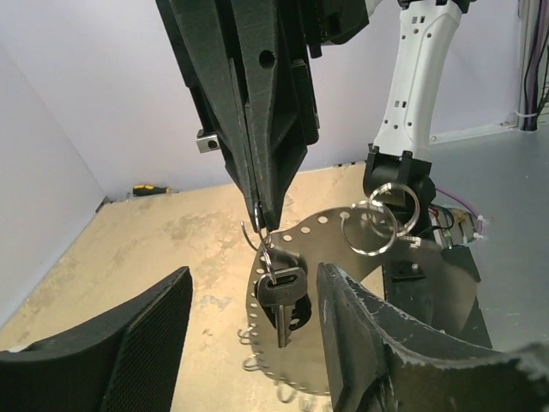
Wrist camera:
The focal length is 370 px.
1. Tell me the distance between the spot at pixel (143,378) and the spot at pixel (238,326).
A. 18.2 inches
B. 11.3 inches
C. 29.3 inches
A
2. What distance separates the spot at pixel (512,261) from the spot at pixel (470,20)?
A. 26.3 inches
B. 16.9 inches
B
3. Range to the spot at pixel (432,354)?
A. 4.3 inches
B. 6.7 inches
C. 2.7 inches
C
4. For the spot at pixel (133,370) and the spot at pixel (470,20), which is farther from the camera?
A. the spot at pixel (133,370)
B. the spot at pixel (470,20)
B
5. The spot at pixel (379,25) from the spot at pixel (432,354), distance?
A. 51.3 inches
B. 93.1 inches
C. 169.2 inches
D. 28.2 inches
D
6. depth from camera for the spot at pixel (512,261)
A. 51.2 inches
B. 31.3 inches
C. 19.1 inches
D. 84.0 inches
C
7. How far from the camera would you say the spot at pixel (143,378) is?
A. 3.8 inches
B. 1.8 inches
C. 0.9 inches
A
